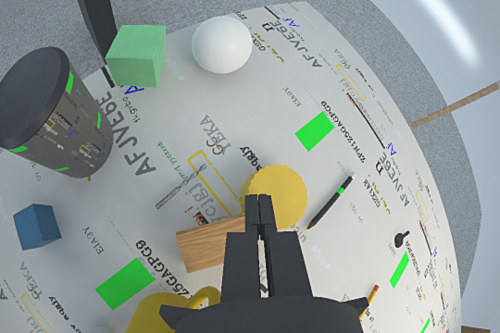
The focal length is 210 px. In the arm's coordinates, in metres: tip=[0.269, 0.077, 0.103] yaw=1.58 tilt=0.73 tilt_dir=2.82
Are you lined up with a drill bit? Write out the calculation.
Drill bit: pixel (178, 188)
Going straight down, the gripper lands at: (253, 202)
Offset right in the image ≈ -0.066 m
Offset up in the image ≈ 0.013 m
Image right, in the arm's axes = (cos(yaw), sin(yaw)) = (cos(1.58), sin(1.58)) = (-0.009, 1.000)
Image up, in the arm's axes = (-sin(yaw), cos(yaw)) = (-1.000, -0.009)
Move = offset right * image right + offset up * image up = -0.066 * (-0.009, 1.000) + 0.013 * (-1.000, -0.009) = (-0.012, -0.066) m
Target = tip + move = (0.269, 0.077) + (-0.012, -0.066) = (0.257, 0.011) m
Distance to move = sqrt((-0.012)^2 + (-0.066)^2) = 0.067 m
Lined up (within 0.02 m)? 0.067 >= 0.02, so no
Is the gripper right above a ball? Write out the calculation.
Ball: pixel (221, 44)
Going straight down, the gripper lands at: (253, 202)
Offset right in the image ≈ -0.040 m
Offset up in the image ≈ 0.141 m
Image right, in the arm's axes = (cos(yaw), sin(yaw)) = (cos(1.58), sin(1.58)) = (-0.009, 1.000)
Image up, in the arm's axes = (-sin(yaw), cos(yaw)) = (-1.000, -0.009)
Move = offset right * image right + offset up * image up = -0.040 * (-0.009, 1.000) + 0.141 * (-1.000, -0.009) = (-0.141, -0.041) m
Target = tip + move = (0.269, 0.077) + (-0.141, -0.041) = (0.128, 0.036) m
Distance to move = sqrt((-0.141)^2 + (-0.041)^2) = 0.147 m
Lined up (within 0.02 m)? 0.147 >= 0.02, so no
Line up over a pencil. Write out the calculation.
Pencil: pixel (331, 201)
Going straight down, the gripper lands at: (253, 202)
Offset right in the image ≈ 0.103 m
Offset up in the image ≈ 0.001 m
Image right, in the arm's axes = (cos(yaw), sin(yaw)) = (cos(1.58), sin(1.58)) = (-0.009, 1.000)
Image up, in the arm's axes = (-sin(yaw), cos(yaw)) = (-1.000, -0.009)
Move = offset right * image right + offset up * image up = 0.103 * (-0.009, 1.000) + 0.001 * (-1.000, -0.009) = (-0.002, 0.103) m
Target = tip + move = (0.269, 0.077) + (-0.002, 0.103) = (0.267, 0.180) m
Distance to move = sqrt((-0.002)^2 + 0.103^2) = 0.103 m
Lined up before moving (within 0.02 m)? 0.103 >= 0.02, so no
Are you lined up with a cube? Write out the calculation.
Cube: pixel (137, 55)
Going straight down, the gripper lands at: (253, 202)
Offset right in the image ≈ -0.117 m
Offset up in the image ≈ 0.125 m
Image right, in the arm's axes = (cos(yaw), sin(yaw)) = (cos(1.58), sin(1.58)) = (-0.009, 1.000)
Image up, in the arm's axes = (-sin(yaw), cos(yaw)) = (-1.000, -0.009)
Move = offset right * image right + offset up * image up = -0.117 * (-0.009, 1.000) + 0.125 * (-1.000, -0.009) = (-0.124, -0.118) m
Target = tip + move = (0.269, 0.077) + (-0.124, -0.118) = (0.145, -0.041) m
Distance to move = sqrt((-0.124)^2 + (-0.118)^2) = 0.171 m
Lined up (within 0.02 m)? 0.171 >= 0.02, so no
